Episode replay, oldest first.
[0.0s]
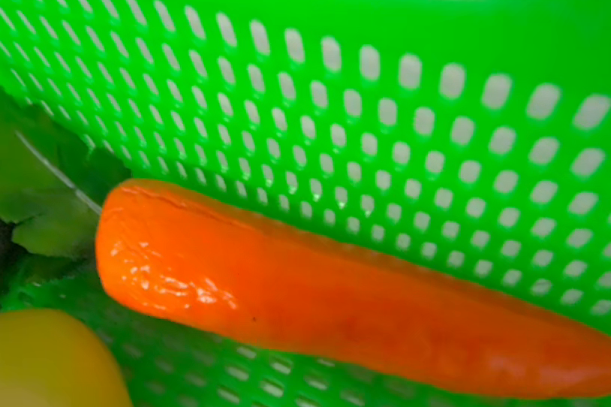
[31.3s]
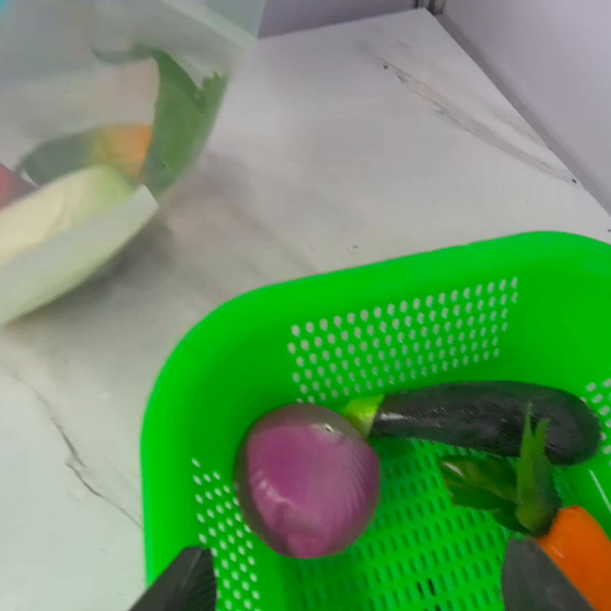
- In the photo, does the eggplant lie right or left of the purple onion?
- Right
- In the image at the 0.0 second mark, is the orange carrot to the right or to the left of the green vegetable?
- Right
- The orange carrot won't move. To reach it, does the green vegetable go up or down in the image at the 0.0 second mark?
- Down
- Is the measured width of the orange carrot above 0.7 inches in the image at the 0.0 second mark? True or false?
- True
